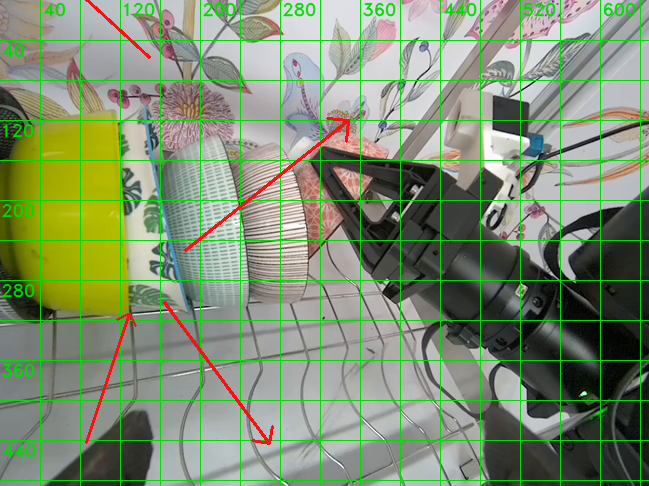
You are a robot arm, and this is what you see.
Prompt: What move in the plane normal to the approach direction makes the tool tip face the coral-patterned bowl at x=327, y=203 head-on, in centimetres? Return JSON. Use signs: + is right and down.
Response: {"right_cm": 0.8, "down_cm": -0.2}

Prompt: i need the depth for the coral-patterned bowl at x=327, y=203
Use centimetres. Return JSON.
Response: {"answer_cm": 23.2}

